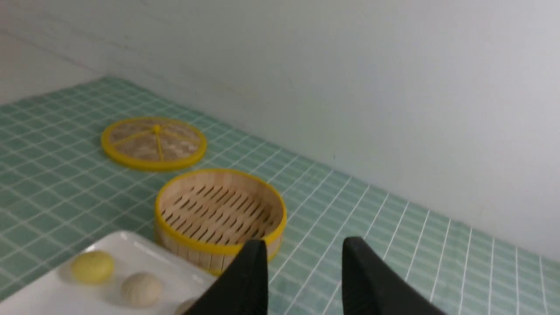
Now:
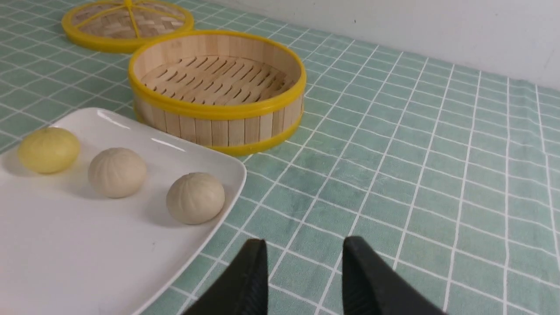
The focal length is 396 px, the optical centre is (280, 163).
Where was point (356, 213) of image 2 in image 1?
out of view
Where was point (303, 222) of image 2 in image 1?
out of view
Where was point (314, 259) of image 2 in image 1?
out of view
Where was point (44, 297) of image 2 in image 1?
out of view
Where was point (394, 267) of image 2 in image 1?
out of view
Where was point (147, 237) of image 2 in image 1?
out of view
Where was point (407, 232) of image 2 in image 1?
out of view
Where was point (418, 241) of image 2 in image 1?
out of view
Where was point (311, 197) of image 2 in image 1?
out of view
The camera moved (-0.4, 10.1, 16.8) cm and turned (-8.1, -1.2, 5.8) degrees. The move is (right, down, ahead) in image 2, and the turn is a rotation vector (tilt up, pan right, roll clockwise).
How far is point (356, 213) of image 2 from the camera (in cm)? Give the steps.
Match in image 1: out of view, so can't triangulate
Depth by eye ~ 38.7 cm
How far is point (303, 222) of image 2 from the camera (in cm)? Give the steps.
Match in image 1: out of view, so can't triangulate
Depth by eye ~ 37.3 cm
